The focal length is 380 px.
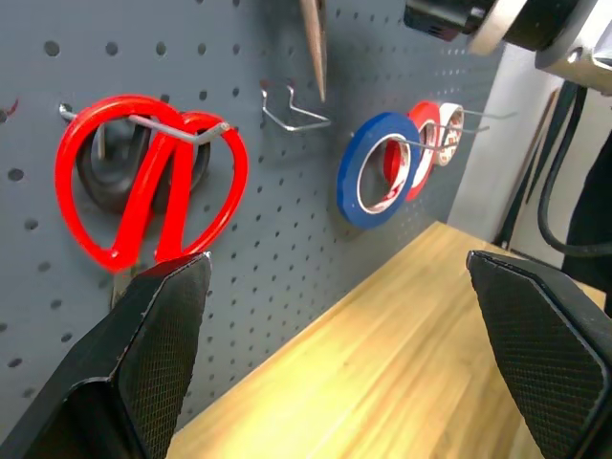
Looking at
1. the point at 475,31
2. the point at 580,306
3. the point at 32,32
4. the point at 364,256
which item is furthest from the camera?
the point at 364,256

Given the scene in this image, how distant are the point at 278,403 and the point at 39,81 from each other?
0.310 metres

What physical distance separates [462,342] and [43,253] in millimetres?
421

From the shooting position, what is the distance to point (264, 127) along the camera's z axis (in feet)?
0.841

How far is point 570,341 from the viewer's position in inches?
2.54

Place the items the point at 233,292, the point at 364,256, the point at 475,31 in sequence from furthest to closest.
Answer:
the point at 364,256
the point at 233,292
the point at 475,31

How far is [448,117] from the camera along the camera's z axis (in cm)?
45.4

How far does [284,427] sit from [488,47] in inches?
12.73

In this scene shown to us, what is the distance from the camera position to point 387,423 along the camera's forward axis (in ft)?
1.136

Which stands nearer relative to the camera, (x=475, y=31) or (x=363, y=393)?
(x=475, y=31)

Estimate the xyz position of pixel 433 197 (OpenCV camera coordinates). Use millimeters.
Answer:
(208, -55, 616)

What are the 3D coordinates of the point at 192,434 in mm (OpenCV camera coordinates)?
(-96, 173, 317)

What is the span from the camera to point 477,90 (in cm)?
57.0

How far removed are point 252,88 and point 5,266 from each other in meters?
0.164

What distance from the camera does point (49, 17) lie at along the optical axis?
0.145 m

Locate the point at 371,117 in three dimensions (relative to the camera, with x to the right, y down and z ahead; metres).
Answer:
(0.061, -0.107, 0.354)

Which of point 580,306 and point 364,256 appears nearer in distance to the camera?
point 580,306

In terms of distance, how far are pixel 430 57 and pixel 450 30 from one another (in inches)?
9.38

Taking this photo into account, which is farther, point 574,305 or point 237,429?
point 237,429

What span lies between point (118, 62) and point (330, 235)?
0.261m

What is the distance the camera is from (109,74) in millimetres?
171

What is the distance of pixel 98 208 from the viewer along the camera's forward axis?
187mm

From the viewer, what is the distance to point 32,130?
158mm
